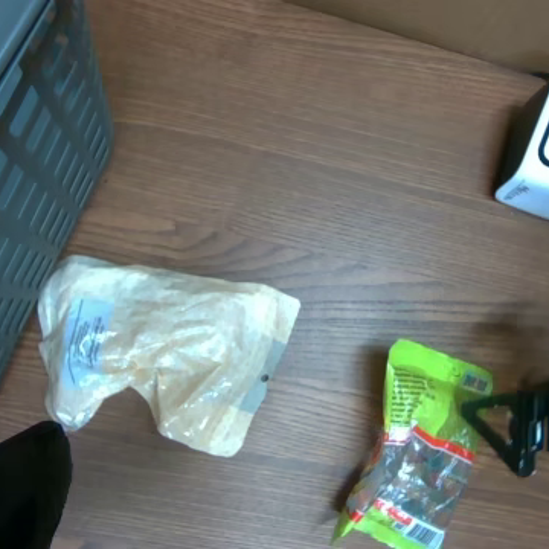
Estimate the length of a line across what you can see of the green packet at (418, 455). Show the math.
Real span ~ 8.5 cm
Edge pixels: (379, 443), (469, 471)
Span in pixels = sqrt((469 - 379)**2 + (471 - 443)**2) = 94 px
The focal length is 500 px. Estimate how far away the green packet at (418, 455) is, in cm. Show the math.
Depth = focal length * real span / span in pixels = 500 * 8.5 / 94 = 45.2 cm
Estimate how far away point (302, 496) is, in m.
0.45
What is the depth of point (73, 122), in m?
0.32
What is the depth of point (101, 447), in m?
0.43
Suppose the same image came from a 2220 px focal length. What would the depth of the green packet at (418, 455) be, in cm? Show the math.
Depth = focal length * real span / span in pixels = 2220 * 8.5 / 94 = 200.7 cm
